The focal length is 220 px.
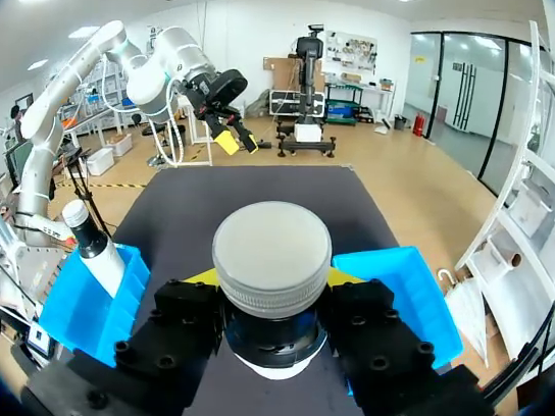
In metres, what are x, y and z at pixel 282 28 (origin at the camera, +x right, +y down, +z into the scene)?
(0.056, -3.258, 2.916)

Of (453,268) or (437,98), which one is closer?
(453,268)

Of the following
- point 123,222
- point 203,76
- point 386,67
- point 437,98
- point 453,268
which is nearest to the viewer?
point 203,76

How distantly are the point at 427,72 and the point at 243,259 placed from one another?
4.855 meters

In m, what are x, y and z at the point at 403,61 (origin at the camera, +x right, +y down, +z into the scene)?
(2.715, -3.089, 3.244)

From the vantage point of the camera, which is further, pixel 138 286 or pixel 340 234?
pixel 340 234

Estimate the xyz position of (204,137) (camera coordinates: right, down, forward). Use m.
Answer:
(-1.033, -0.979, 2.798)

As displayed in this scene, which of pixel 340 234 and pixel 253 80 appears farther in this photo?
pixel 253 80

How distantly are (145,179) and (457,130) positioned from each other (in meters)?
4.647

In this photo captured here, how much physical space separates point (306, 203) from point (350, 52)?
4237mm

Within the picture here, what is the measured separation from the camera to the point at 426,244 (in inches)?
55.97

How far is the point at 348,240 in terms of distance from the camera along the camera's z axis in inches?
18.07

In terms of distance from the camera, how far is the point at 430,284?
0.920 feet

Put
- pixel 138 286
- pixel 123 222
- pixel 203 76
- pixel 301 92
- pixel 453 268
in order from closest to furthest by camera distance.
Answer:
1. pixel 138 286
2. pixel 203 76
3. pixel 123 222
4. pixel 453 268
5. pixel 301 92

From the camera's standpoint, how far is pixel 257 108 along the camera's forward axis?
12.116ft

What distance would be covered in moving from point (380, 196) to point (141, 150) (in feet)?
10.206

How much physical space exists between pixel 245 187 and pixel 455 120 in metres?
3.953

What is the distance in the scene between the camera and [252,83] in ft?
11.723

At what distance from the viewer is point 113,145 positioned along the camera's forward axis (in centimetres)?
230.2

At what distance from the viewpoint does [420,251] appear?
1374 mm

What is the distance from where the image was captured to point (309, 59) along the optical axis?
190.1 centimetres

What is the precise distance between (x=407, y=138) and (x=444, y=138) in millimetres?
764

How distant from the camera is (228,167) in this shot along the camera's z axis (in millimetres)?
693
